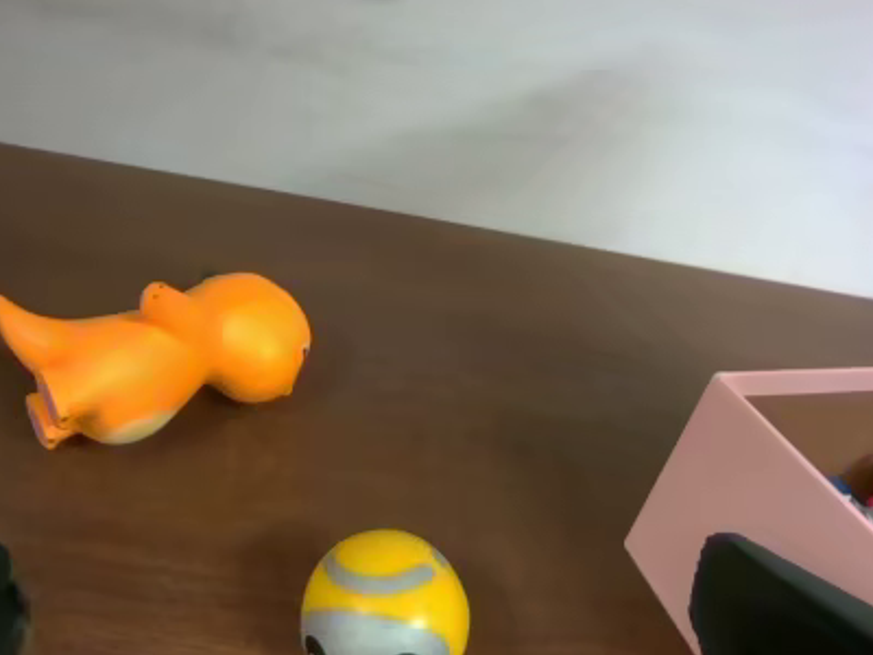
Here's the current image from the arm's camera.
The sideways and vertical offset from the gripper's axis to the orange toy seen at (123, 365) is 4.1 inches left and 3.1 inches down.
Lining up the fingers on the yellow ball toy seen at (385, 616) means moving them 0.3 inches right and 4.3 inches down.
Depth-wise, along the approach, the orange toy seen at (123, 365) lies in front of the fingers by 7.7 inches.
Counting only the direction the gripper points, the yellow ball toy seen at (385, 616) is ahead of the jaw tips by 3.6 inches.
